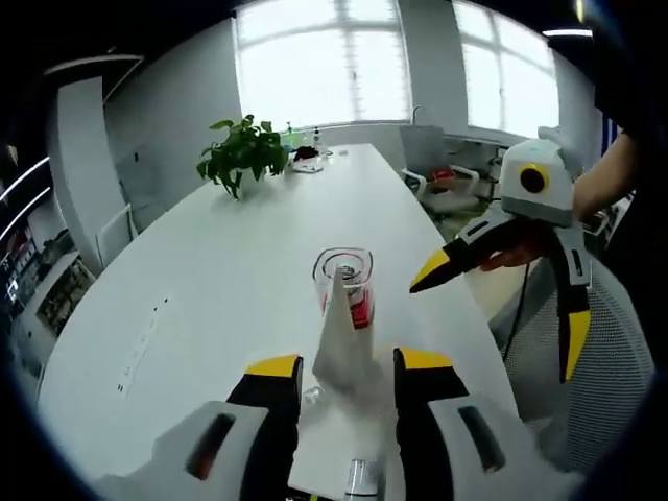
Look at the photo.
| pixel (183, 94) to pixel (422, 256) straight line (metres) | 2.96 |
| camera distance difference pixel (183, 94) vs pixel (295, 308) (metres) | 1.26 |
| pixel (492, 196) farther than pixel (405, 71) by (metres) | 0.57 |
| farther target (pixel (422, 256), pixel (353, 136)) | pixel (353, 136) |
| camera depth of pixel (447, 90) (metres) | 1.69 |
